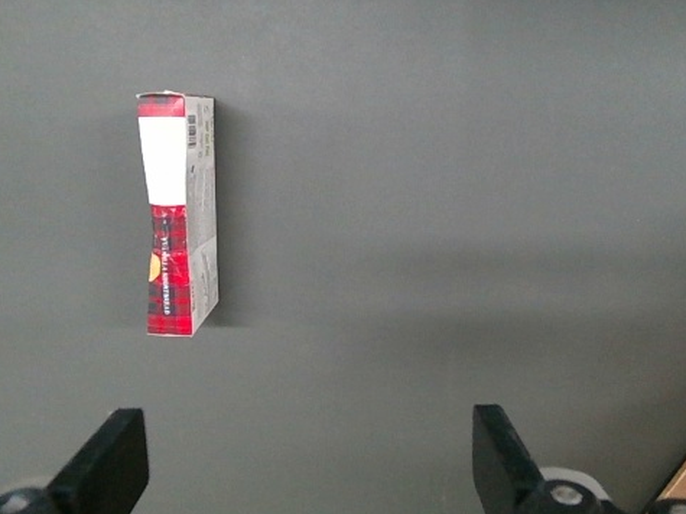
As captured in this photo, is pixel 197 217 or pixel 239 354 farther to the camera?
pixel 239 354

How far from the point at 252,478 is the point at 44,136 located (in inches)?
16.28

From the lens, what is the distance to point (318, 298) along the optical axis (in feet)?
1.869

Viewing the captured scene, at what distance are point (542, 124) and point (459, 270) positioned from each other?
161 mm

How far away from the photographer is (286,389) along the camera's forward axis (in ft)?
1.954

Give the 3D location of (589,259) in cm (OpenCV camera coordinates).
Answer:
(24.7, 0.2, 55.8)

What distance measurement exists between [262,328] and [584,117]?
1.235 feet

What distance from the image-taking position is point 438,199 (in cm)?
54.3

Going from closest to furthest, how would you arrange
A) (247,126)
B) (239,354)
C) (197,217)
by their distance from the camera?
(197,217) → (247,126) → (239,354)

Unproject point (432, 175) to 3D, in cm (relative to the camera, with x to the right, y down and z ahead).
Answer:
(8.6, -7.9, 53.7)

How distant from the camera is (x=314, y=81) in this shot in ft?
1.684

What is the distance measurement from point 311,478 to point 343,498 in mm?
44

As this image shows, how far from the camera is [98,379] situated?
59.1 cm

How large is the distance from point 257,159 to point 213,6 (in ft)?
0.468

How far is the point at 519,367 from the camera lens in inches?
23.24

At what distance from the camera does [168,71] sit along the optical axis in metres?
0.508

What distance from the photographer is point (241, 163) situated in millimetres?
533

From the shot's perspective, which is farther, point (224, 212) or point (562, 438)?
point (562, 438)

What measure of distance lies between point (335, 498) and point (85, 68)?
513 millimetres

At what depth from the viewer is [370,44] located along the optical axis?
505 mm

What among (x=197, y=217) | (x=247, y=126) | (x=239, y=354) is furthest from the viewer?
(x=239, y=354)

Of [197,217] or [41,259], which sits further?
[41,259]

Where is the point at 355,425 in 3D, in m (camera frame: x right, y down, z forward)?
(0.014, 0.180, 0.608)
